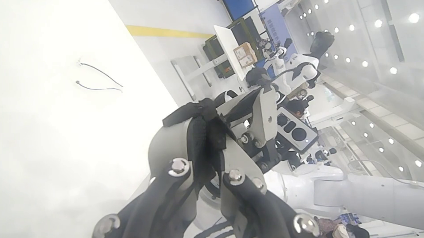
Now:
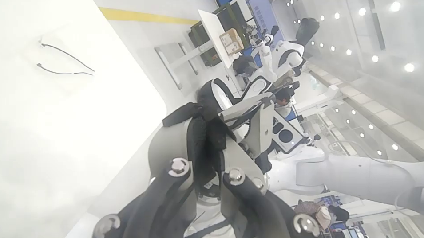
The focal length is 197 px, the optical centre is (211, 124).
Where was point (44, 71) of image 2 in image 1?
[81, 87]
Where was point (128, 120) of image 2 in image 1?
[150, 132]
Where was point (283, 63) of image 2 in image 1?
[298, 76]
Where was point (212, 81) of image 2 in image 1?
[226, 93]
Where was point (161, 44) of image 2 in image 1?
[177, 57]
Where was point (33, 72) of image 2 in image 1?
[71, 88]
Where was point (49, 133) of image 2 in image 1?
[84, 144]
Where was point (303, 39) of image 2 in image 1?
[317, 52]
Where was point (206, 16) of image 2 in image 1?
[220, 30]
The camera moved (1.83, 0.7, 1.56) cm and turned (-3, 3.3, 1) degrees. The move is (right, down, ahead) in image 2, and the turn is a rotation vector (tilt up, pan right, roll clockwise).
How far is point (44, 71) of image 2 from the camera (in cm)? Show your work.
Match in image 1: (81, 87)
Lens distortion: small
Corrected for the turn = (81, 87) rotated by (3, -3.3, -1) degrees = (62, 77)
Disparity in x = 62 − 44 = 18 px
Pixels from centre = 62 − 211 = -149 px
Depth = (focal length × move right − pixels from centre × move ahead) ÷ disparity = (197 × 1.83 − (-149) × 1.56) ÷ 18 = (360.51 − (-232.44)) ÷ 18 = 592.95 ÷ 18 = 32.9 cm
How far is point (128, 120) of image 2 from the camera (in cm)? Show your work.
Match in image 1: (150, 132)
Lens distortion: small
Corrected for the turn = (150, 132) rotated by (3, -3.3, -1) degrees = (137, 123)
Disparity in x = 137 − 128 = 9 px, too small to triangulate
Depth by eye ≈ 45.7 cm
